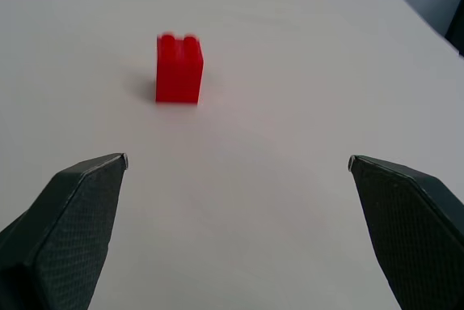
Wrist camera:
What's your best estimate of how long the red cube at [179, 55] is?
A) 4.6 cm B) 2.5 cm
A
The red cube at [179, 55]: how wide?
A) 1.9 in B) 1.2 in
B
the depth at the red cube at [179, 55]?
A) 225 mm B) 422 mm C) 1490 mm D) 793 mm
A
